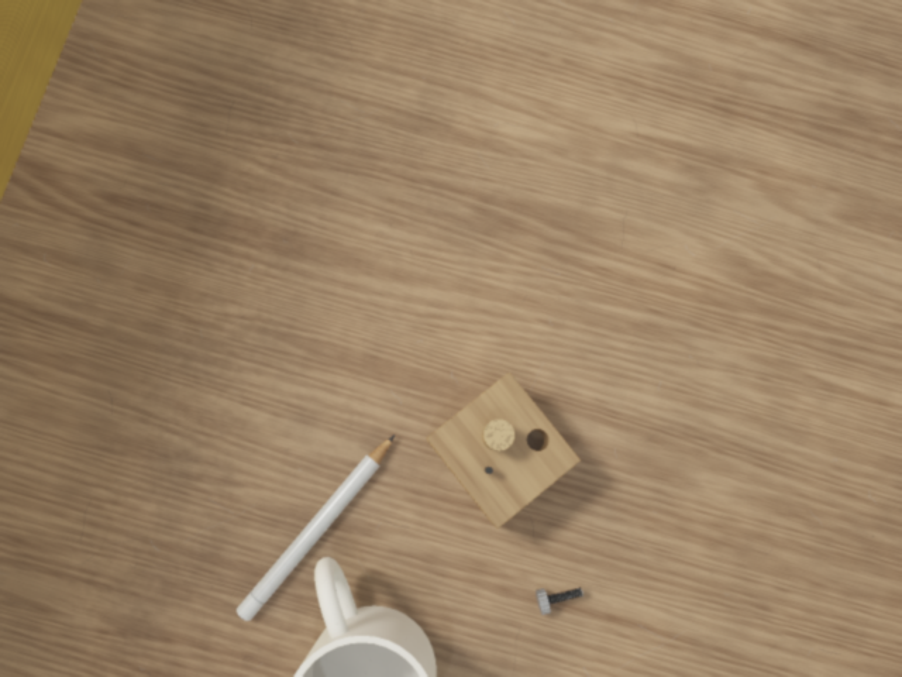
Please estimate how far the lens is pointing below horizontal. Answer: 80°
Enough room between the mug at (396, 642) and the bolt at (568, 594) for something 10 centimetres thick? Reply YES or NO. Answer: NO
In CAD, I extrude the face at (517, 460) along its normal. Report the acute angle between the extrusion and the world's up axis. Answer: 0°
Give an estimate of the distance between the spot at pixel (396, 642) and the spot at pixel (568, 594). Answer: 12 centimetres
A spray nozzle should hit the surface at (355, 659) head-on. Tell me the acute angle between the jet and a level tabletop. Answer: 90°
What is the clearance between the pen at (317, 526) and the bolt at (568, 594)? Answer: 12 centimetres
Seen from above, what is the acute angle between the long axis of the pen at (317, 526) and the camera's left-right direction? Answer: 50°
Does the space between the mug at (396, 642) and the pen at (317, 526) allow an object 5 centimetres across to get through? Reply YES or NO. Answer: NO
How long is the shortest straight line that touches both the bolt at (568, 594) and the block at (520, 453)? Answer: 5 centimetres
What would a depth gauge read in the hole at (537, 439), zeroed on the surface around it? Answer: 2 centimetres
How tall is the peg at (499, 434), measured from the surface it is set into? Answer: 2 centimetres
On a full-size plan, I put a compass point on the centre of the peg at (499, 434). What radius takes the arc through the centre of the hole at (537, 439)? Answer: 2 centimetres
